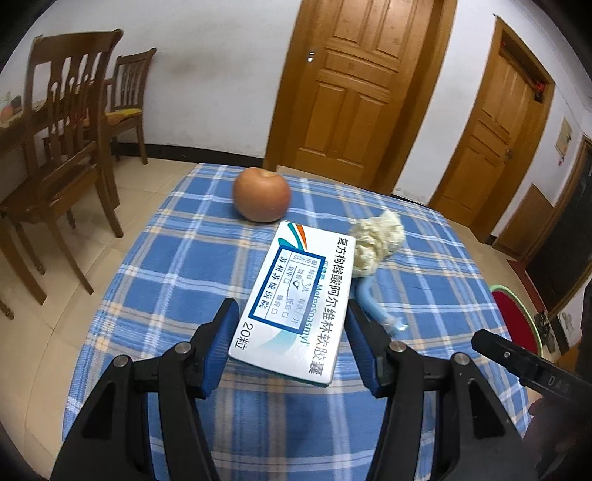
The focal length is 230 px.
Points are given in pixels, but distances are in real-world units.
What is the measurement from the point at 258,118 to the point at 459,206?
1.990 meters

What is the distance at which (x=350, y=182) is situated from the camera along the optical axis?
5.914 ft

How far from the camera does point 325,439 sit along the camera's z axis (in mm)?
121

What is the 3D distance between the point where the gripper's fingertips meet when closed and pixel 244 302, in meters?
0.085

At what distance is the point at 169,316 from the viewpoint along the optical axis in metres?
0.170

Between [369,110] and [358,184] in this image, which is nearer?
[369,110]

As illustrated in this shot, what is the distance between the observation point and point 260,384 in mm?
148

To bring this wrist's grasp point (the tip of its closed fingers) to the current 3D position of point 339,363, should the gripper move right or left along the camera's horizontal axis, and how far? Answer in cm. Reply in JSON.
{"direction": "right", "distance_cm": 4.0}

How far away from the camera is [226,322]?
0.098 m

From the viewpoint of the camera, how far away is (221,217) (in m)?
0.282

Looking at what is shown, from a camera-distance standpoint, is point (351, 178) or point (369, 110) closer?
point (369, 110)

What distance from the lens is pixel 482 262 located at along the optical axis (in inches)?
58.54

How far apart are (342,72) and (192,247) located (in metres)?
1.653

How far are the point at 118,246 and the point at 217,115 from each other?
104.5cm

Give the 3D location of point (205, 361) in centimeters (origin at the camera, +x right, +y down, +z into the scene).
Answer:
(-3.1, 4.2, 6.9)

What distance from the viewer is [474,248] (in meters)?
1.621

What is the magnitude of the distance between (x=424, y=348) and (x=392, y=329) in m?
0.055

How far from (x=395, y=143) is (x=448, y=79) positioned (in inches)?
26.64

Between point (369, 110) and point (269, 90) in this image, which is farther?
point (369, 110)

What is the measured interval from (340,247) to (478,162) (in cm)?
227.5

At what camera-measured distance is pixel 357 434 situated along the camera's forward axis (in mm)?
125

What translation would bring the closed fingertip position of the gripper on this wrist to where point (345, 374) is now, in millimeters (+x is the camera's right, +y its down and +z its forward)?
(44, 74, 36)

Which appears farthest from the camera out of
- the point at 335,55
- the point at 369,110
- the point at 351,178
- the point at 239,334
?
the point at 351,178

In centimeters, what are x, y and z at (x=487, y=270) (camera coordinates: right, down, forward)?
(166.8, 21.7, 141.5)

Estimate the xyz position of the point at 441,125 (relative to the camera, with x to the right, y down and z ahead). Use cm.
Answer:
(104.3, -83.8, 118.6)

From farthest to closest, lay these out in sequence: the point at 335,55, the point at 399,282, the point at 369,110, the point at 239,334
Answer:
1. the point at 369,110
2. the point at 335,55
3. the point at 399,282
4. the point at 239,334

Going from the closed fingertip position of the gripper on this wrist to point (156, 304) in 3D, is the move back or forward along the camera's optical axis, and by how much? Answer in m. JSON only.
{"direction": "forward", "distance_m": 0.043}
